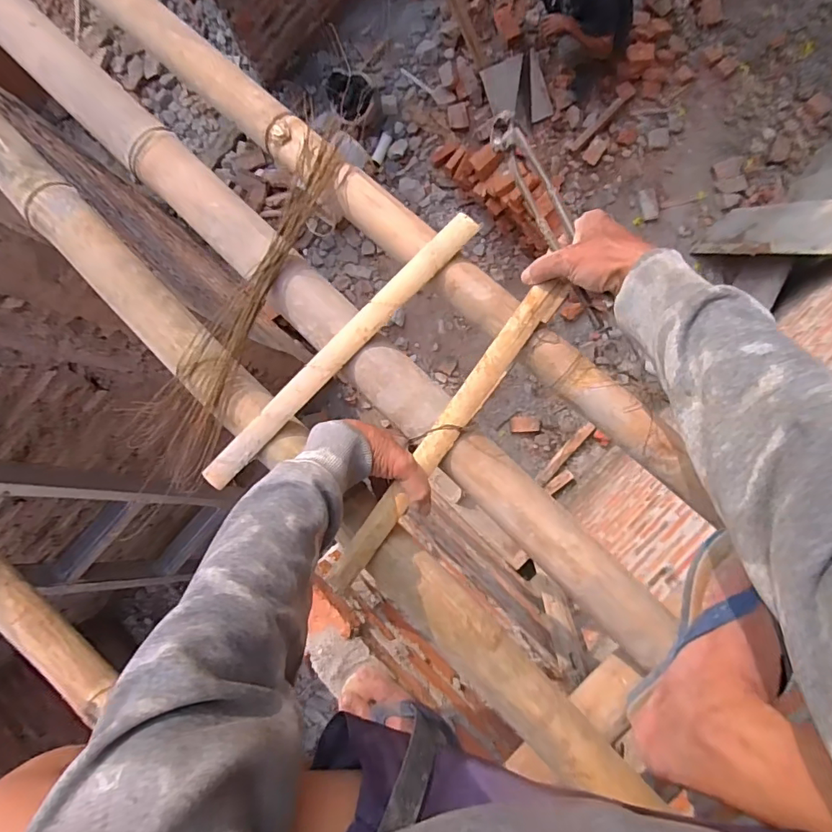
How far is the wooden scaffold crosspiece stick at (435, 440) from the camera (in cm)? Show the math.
Edges: (557, 283), (331, 586)
Physical size ≈ 40.0 cm
Size in the image = √((557 - 331)² + (586 - 283)²) = 378 px
Focal length ≈ 490 px
Depth = focal length × physical size / size in the image = 490 × 40.0 / 378 = 51.9 cm
